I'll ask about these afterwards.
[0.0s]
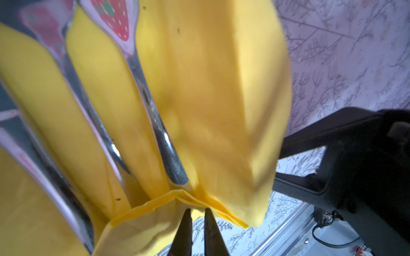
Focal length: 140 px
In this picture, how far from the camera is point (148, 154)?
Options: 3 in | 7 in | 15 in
3 in
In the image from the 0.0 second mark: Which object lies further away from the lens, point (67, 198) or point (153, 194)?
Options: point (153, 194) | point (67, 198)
point (153, 194)
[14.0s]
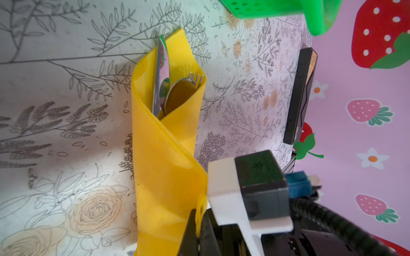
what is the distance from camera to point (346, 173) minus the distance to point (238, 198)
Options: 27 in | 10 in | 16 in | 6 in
16 in
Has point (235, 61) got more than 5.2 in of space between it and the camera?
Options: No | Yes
Yes
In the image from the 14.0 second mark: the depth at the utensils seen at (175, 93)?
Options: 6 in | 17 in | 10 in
6 in
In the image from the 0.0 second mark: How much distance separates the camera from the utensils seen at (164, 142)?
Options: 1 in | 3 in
3 in
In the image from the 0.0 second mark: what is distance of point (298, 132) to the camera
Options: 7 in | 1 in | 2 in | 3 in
3 in
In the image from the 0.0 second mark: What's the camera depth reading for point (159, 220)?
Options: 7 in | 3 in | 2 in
3 in
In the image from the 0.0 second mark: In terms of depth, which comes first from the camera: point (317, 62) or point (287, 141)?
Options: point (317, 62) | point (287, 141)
point (287, 141)
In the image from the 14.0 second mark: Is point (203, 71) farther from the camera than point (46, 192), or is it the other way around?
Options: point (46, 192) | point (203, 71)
point (203, 71)
